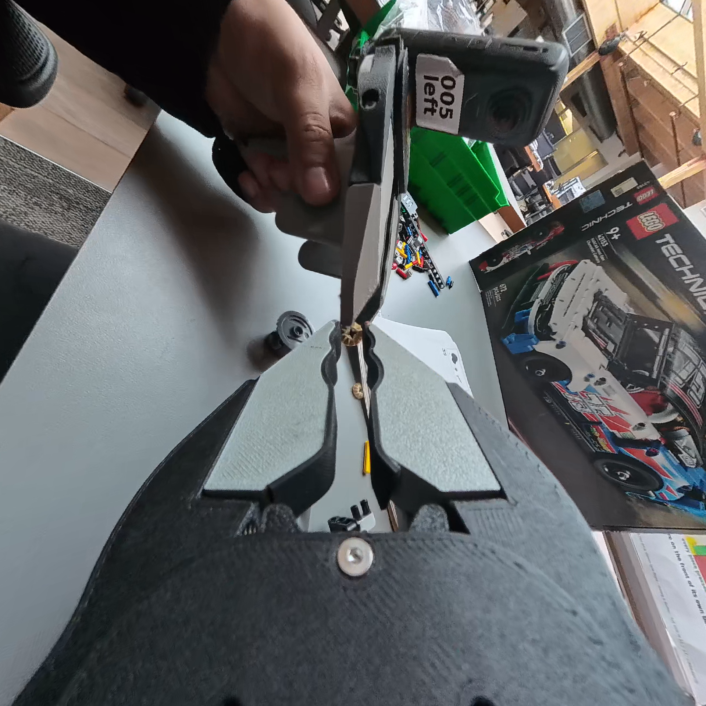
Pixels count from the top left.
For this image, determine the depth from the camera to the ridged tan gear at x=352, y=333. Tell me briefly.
It's roughly 148 millimetres from the lens.
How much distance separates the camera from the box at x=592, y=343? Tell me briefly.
The box at x=592, y=343 sits about 391 millimetres away.
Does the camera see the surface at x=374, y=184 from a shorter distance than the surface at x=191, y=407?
yes
